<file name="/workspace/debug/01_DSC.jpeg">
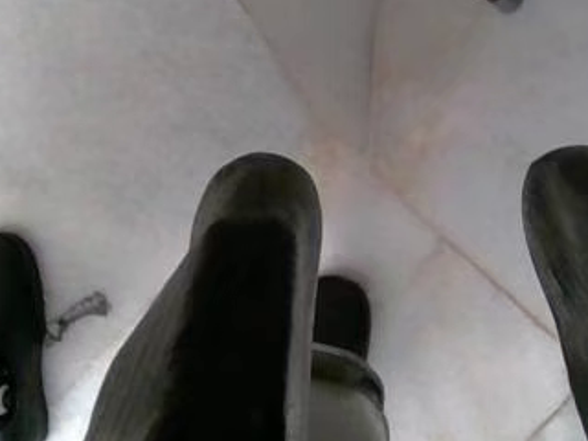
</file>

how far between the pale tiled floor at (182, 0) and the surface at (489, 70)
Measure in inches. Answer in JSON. {"value_in": 10.7}
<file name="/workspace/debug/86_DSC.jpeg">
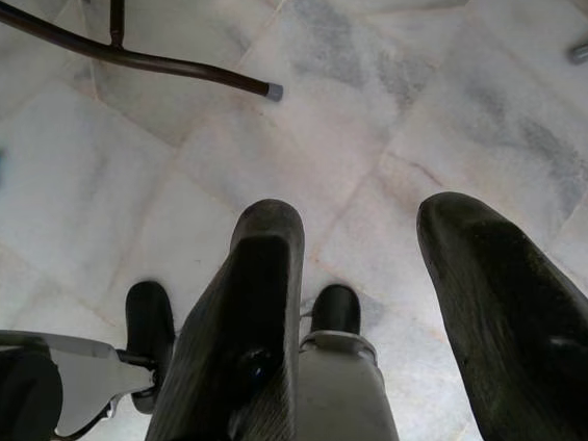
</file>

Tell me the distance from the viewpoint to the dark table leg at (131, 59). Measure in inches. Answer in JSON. {"value_in": 21.5}
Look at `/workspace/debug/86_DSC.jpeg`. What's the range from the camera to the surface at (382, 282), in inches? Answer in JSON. {"value_in": 24.8}
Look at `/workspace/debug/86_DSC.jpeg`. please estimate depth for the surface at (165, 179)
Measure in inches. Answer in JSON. {"value_in": 26.5}
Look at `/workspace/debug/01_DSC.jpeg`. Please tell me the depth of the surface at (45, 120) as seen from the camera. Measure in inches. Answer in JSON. {"value_in": 25.5}
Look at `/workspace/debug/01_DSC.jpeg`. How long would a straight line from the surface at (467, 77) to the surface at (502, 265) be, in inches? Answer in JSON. {"value_in": 6.3}
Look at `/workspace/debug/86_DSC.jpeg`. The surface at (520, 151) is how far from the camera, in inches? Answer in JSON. {"value_in": 24.5}
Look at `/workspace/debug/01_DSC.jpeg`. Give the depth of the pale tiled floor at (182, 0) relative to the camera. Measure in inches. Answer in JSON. {"value_in": 25.2}
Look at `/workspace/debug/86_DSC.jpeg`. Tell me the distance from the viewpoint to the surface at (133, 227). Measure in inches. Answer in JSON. {"value_in": 26.5}
